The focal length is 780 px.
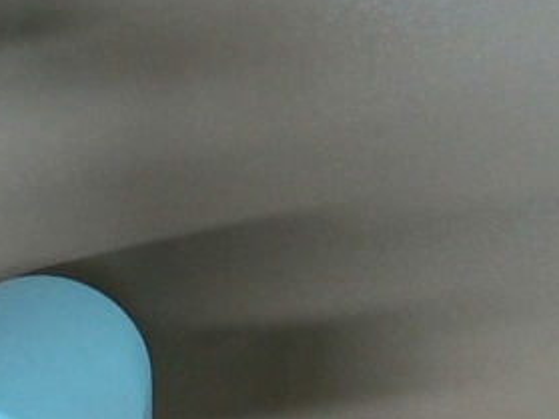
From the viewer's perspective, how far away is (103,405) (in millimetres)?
160

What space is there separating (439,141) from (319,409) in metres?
0.085

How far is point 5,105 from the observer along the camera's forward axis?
0.661 feet

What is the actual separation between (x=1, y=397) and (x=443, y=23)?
5.39 inches

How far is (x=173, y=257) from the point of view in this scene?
215 mm

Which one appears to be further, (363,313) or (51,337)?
(363,313)

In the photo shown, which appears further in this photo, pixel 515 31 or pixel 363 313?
pixel 363 313

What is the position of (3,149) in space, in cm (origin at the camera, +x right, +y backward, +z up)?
(-7.4, -20.5, 1.6)

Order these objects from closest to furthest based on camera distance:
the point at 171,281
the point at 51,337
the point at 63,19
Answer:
the point at 51,337, the point at 63,19, the point at 171,281

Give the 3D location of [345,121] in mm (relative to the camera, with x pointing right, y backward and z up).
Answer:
(17, -205, 23)

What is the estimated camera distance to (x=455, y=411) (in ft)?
0.751

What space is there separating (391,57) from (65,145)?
8.9cm

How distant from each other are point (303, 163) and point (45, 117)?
0.070 metres

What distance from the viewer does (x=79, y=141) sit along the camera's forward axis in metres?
0.205

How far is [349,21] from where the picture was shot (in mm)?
198

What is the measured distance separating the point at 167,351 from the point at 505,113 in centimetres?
11.4

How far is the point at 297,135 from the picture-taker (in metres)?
0.206

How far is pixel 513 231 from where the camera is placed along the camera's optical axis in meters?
0.214

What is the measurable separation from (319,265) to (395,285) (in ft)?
0.072

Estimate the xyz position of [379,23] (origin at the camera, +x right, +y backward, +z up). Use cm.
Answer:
(2.6, -19.8, 4.8)

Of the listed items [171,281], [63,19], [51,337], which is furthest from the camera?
[171,281]

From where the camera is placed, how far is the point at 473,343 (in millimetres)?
223
